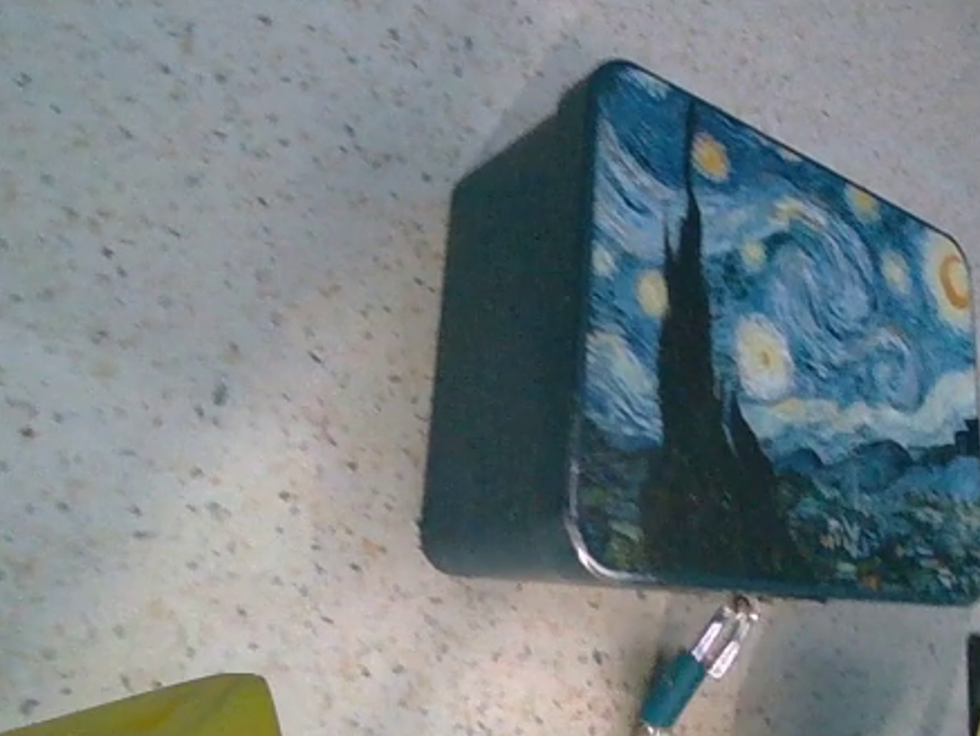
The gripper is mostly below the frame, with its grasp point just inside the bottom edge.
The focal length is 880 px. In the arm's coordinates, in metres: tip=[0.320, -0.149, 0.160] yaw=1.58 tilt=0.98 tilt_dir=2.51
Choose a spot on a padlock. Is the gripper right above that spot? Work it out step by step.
Padlock: pixel (687, 685)
Spot straight below the gripper: (206, 669)
Gap right in the image ≈ 0.132 m
Gap up in the image ≈ -0.007 m
Image right, in the arm's axes = (cos(yaw), sin(yaw)) = (cos(1.58), sin(1.58)) = (-0.009, 1.000)
Image up, in the arm's axes = (-sin(yaw), cos(yaw)) = (-1.000, -0.009)
Move = gap right × image right + gap up × image up = 0.132 × (-0.009, 1.000) + (-0.007) × (-1.000, -0.009) = (0.006, 0.132) m
Goal = tip + move = (0.320, -0.149) + (0.006, 0.132) = (0.326, -0.017) m
Length of the move = √(0.006² + 0.132²) = 0.132 m
Lined up (within 0.02 m)? 0.132 ≥ 0.02, so no
